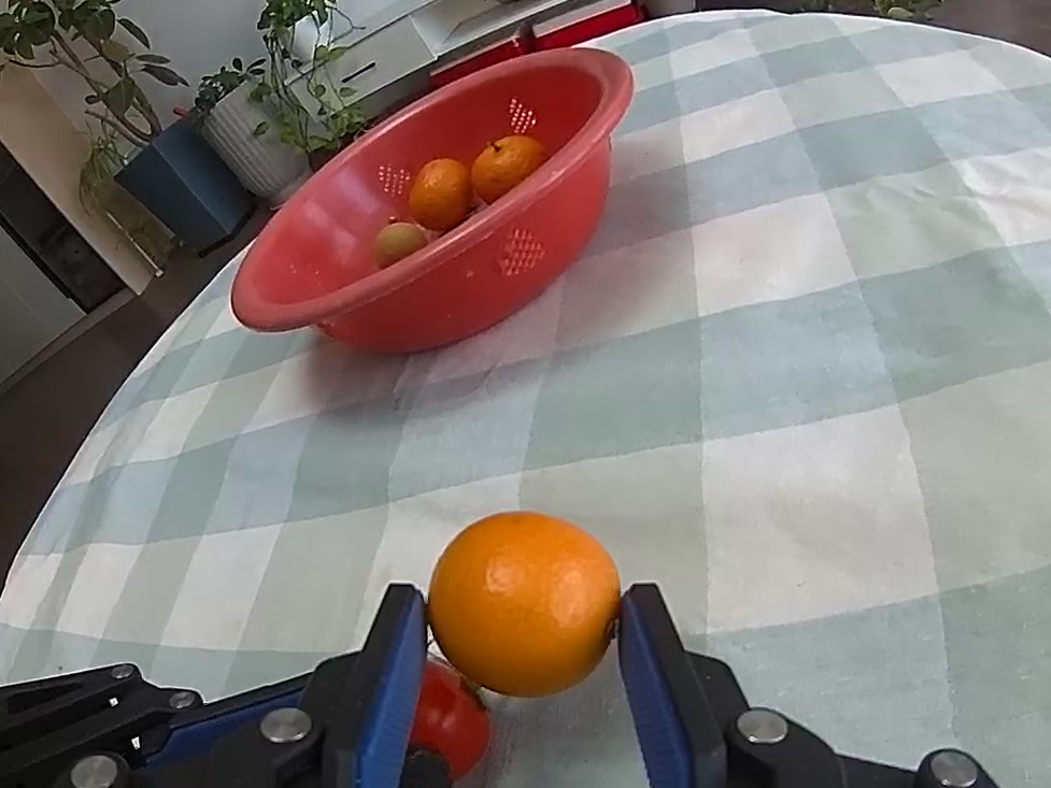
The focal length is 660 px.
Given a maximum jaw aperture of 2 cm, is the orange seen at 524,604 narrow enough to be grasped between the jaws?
no

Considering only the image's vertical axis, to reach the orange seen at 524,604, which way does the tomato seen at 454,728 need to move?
up

